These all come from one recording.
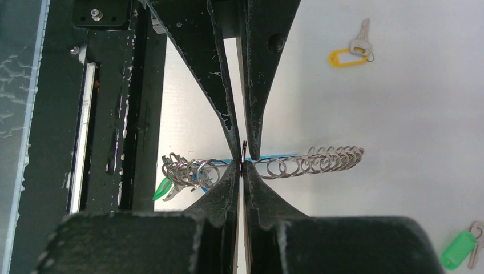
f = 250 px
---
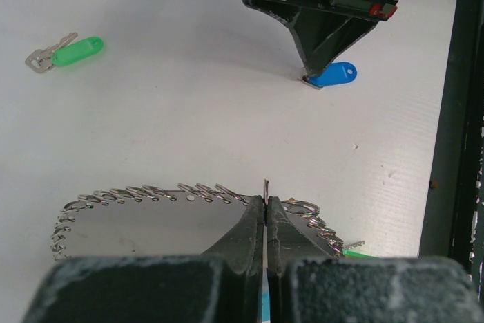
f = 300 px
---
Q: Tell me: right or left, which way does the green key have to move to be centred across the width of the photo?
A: right
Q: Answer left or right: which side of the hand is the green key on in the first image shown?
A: right
